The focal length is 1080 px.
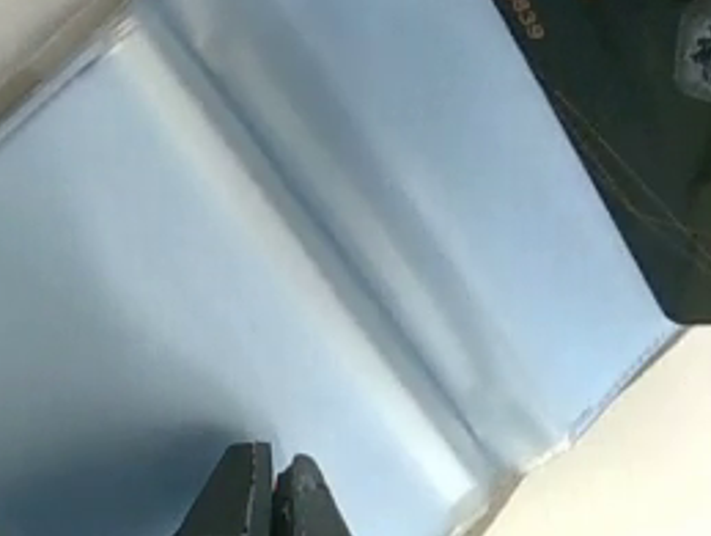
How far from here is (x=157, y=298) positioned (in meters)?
0.140

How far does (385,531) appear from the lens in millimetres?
161

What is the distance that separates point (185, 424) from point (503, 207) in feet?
0.191

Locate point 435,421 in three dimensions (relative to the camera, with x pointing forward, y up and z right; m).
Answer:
(0.164, -0.023, 0.012)

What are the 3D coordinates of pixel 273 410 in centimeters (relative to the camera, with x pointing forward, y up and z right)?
(15.0, -2.0, -1.2)

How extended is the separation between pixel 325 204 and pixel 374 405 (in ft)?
0.100

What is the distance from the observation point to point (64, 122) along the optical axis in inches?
5.22

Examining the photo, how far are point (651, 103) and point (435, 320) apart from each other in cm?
4.3

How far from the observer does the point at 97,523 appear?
137 millimetres

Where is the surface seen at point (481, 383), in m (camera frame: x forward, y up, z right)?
(0.167, -0.018, 0.019)

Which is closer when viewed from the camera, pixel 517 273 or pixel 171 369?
pixel 171 369

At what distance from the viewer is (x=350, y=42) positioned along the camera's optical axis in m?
0.150

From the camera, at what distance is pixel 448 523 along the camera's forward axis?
0.168 metres

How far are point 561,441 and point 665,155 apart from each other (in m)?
0.048

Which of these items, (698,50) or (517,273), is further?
(517,273)

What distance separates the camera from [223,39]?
0.142 meters

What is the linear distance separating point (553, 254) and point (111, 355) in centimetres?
7.1

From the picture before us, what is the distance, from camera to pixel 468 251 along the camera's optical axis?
162mm

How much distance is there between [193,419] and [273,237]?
2.7 centimetres

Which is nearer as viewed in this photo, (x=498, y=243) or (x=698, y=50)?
(x=698, y=50)

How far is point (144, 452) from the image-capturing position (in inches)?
5.52
